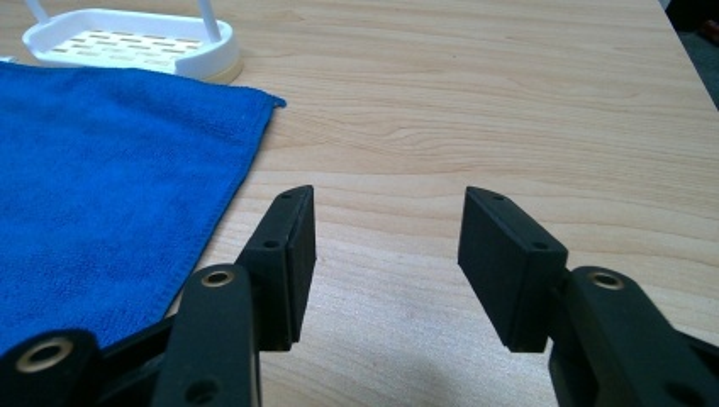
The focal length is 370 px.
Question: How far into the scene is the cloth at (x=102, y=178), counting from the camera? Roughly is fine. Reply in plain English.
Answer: Looks like 19 cm.

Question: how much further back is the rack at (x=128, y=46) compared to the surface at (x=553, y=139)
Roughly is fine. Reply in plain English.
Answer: Around 8 cm, I think.

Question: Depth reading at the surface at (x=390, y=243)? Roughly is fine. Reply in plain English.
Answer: Looks like 16 cm.

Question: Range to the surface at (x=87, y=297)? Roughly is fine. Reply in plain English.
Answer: I'd say 15 cm.

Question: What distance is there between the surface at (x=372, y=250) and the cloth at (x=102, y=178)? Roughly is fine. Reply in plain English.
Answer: They're about 15 cm apart.

